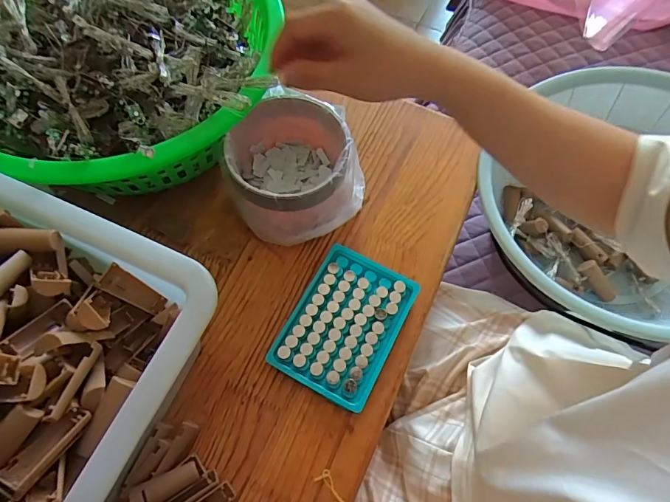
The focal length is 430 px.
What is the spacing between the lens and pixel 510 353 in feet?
1.284

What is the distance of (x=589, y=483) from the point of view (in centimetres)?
24.2

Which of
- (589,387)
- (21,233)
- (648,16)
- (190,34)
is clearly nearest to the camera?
(21,233)

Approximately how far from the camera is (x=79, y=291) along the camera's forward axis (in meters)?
0.323

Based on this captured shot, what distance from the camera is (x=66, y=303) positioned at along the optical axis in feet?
0.964

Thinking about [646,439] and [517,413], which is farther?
[517,413]

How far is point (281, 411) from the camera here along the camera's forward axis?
372 millimetres

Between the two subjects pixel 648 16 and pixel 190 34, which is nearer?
pixel 190 34

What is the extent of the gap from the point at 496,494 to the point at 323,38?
327 mm

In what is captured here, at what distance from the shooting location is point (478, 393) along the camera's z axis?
0.381 metres

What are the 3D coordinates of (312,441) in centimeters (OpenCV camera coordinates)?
(-1.9, 16.1, 36.4)

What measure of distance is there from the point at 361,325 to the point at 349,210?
11.8 centimetres

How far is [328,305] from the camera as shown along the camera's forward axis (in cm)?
40.0

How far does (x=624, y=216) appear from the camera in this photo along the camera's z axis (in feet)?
1.033

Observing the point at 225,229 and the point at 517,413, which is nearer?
the point at 517,413

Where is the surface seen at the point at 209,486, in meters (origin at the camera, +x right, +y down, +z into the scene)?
(-0.098, 0.185, 0.336)

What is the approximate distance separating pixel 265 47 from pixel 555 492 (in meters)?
0.439

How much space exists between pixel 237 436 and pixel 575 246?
0.442 meters

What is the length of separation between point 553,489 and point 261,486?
8.56 inches

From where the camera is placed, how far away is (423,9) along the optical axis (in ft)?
4.813

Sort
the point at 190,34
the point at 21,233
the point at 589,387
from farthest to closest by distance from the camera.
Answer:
the point at 190,34 > the point at 589,387 > the point at 21,233

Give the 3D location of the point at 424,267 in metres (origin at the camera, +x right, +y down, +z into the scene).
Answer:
(0.090, 0.017, 0.431)

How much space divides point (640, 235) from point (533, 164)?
97 millimetres
